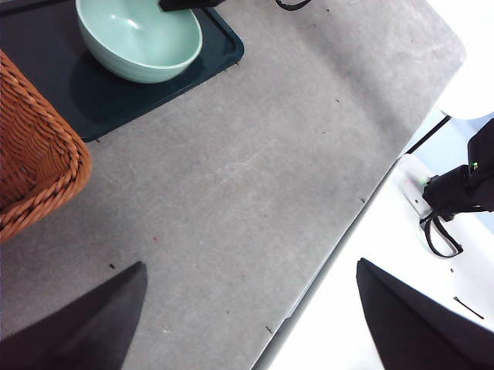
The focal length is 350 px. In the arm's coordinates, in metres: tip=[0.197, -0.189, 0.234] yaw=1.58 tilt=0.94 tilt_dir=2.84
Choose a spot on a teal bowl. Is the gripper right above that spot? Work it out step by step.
Teal bowl: at (147, 44)
Going straight down, the gripper lands at: (156, 337)
Error right in the picture ≈ -0.055 m
Error up in the picture ≈ 0.313 m
Picture right, in the arm's axes = (cos(yaw), sin(yaw)) = (cos(1.58), sin(1.58)) = (-0.009, 1.000)
Picture up, in the arm's axes = (-sin(yaw), cos(yaw)) = (-1.000, -0.009)
Move = error right × picture right + error up × picture up = -0.055 × (-0.009, 1.000) + 0.313 × (-1.000, -0.009) = (-0.313, -0.058) m
New position = tip + move = (0.197, -0.189) + (-0.313, -0.058) = (-0.116, -0.247) m
Distance to move = √((-0.313)² + (-0.058)²) = 0.318 m
Lined up (within 0.02 m)? 0.318 ≥ 0.02, so no
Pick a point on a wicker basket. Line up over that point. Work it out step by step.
Wicker basket: at (45, 159)
Going straight down, the gripper lands at: (156, 337)
Error right in the picture ≈ -0.110 m
Error up in the picture ≈ 0.120 m
Picture right, in the arm's axes = (cos(yaw), sin(yaw)) = (cos(1.58), sin(1.58)) = (-0.009, 1.000)
Picture up, in the arm's axes = (-sin(yaw), cos(yaw)) = (-1.000, -0.009)
Move = error right × picture right + error up × picture up = -0.110 × (-0.009, 1.000) + 0.120 × (-1.000, -0.009) = (-0.119, -0.111) m
New position = tip + move = (0.197, -0.189) + (-0.119, -0.111) = (0.078, -0.300) m
Distance to move = √((-0.119)² + (-0.111)²) = 0.163 m
Already lined up (within 0.02 m)? 0.163 ≥ 0.02, so no
